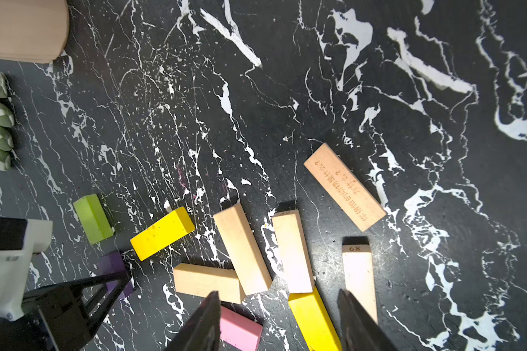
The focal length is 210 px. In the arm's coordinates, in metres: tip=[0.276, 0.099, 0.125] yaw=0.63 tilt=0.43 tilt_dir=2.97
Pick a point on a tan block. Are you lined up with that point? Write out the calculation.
Tan block: pixel (287, 220)
Spot straight below the gripper: (318, 220)
Error right in the image ≈ -0.027 m
Error up in the image ≈ 0.001 m
Image right, in the arm's axes = (cos(yaw), sin(yaw)) = (cos(0.63), sin(0.63)) = (0.808, 0.589)
Image up, in the arm's axes = (-sin(yaw), cos(yaw)) = (-0.589, 0.808)
Move = error right × image right + error up × image up = -0.027 × (0.808, 0.589) + 0.001 × (-0.589, 0.808) = (-0.022, -0.015) m
New position = tip + move = (0.276, 0.099) + (-0.022, -0.015) = (0.254, 0.084) m
Length of the move = √((-0.022)² + (-0.015)²) = 0.027 m
Lined up (within 0.02 m)? 0.027 ≥ 0.02, so no
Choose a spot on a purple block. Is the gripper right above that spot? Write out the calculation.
Purple block: pixel (111, 263)
Spot straight below the gripper: (318, 220)
Error right in the image ≈ -0.272 m
Error up in the image ≈ -0.081 m
Image right, in the arm's axes = (cos(yaw), sin(yaw)) = (cos(0.63), sin(0.63)) = (0.808, 0.589)
Image up, in the arm's axes = (-sin(yaw), cos(yaw)) = (-0.589, 0.808)
Move = error right × image right + error up × image up = -0.272 × (0.808, 0.589) + (-0.081) × (-0.589, 0.808) = (-0.172, -0.226) m
New position = tip + move = (0.276, 0.099) + (-0.172, -0.226) = (0.104, -0.127) m
Length of the move = √((-0.172)² + (-0.226)²) = 0.284 m
Lined up (within 0.02 m)? 0.284 ≥ 0.02, so no
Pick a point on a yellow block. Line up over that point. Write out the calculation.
Yellow block: pixel (175, 225)
Spot straight below the gripper: (318, 220)
Error right in the image ≈ -0.160 m
Error up in the image ≈ -0.018 m
Image right, in the arm's axes = (cos(yaw), sin(yaw)) = (cos(0.63), sin(0.63)) = (0.808, 0.589)
Image up, in the arm's axes = (-sin(yaw), cos(yaw)) = (-0.589, 0.808)
Move = error right × image right + error up × image up = -0.160 × (0.808, 0.589) + (-0.018) × (-0.589, 0.808) = (-0.119, -0.109) m
New position = tip + move = (0.276, 0.099) + (-0.119, -0.109) = (0.157, -0.010) m
Length of the move = √((-0.119)² + (-0.109)²) = 0.161 m
Lined up before moving (within 0.02 m)? 0.161 ≥ 0.02, so no
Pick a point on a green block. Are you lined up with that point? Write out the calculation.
Green block: pixel (88, 208)
Spot straight below the gripper: (318, 220)
Error right in the image ≈ -0.302 m
Error up in the image ≈ -0.011 m (as if seen from straight overhead; perspective puts the point's pixel above the landing spot)
Image right, in the arm's axes = (cos(yaw), sin(yaw)) = (cos(0.63), sin(0.63)) = (0.808, 0.589)
Image up, in the arm's axes = (-sin(yaw), cos(yaw)) = (-0.589, 0.808)
Move = error right × image right + error up × image up = -0.302 × (0.808, 0.589) + (-0.011) × (-0.589, 0.808) = (-0.238, -0.187) m
New position = tip + move = (0.276, 0.099) + (-0.238, -0.187) = (0.038, -0.088) m
Length of the move = √((-0.238)² + (-0.187)²) = 0.303 m
Lined up (within 0.02 m)? 0.303 ≥ 0.02, so no
